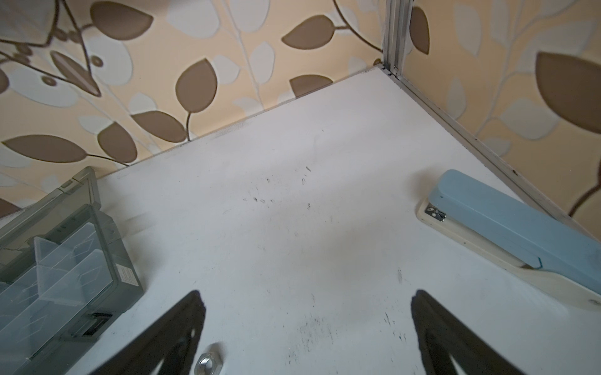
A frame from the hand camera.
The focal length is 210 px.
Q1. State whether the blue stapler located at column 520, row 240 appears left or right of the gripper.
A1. right

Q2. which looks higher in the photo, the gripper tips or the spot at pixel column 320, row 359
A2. the gripper tips

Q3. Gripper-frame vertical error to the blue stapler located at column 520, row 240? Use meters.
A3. 0.038 down

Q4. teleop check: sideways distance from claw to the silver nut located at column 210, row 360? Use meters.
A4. 0.106 to the left

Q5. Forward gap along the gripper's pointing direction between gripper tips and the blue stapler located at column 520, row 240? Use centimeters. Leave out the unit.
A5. 8.5

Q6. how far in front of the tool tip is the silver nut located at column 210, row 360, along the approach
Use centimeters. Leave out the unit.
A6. 6.3

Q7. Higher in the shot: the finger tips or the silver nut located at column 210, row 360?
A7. the finger tips

